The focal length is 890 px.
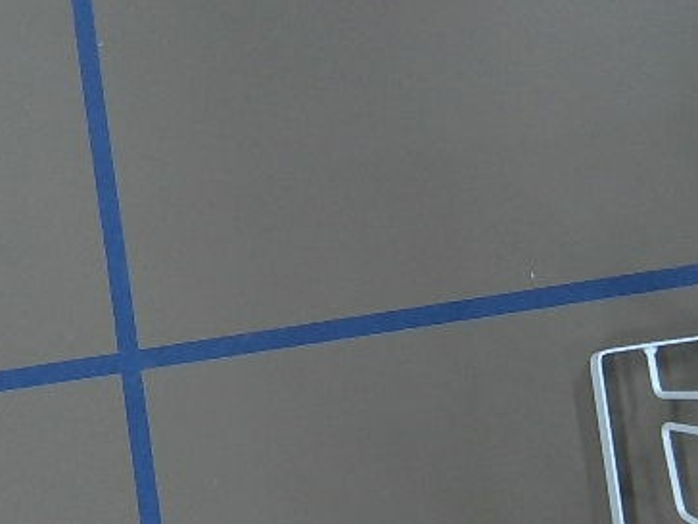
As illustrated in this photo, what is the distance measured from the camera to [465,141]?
1.475 ft

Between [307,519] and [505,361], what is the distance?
123 millimetres

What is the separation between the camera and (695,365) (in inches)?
16.87

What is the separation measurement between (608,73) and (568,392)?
160 mm

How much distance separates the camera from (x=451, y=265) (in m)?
0.440

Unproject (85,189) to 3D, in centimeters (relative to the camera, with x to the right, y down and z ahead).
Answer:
(-13.2, -3.6, 45.0)

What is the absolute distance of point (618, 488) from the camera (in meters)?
0.416

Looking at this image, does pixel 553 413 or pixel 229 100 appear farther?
pixel 229 100

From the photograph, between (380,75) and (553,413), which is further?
(380,75)

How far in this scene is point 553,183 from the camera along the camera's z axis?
1.461 feet

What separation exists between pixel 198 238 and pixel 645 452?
241 millimetres

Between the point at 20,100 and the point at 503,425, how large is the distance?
0.291 m

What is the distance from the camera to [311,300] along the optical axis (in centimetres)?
43.9

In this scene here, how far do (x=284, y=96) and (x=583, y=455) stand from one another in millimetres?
230

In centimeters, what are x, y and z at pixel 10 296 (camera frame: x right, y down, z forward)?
(-16.9, 1.7, 44.2)

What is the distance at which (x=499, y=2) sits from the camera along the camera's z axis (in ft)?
1.510

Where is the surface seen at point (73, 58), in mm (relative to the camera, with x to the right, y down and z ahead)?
(-140, -103, 461)

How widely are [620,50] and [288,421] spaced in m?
0.247

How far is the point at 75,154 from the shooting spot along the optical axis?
45.3 centimetres

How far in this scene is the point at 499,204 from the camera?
0.444 m
